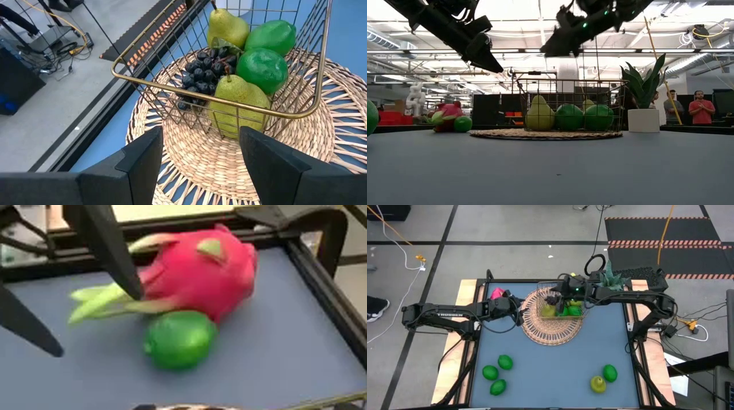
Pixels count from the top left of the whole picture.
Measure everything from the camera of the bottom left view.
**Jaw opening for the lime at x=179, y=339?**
6.1 centimeters.

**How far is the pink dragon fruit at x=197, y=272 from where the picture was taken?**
41.9 centimeters.

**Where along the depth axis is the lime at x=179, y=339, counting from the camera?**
40.1 centimeters.

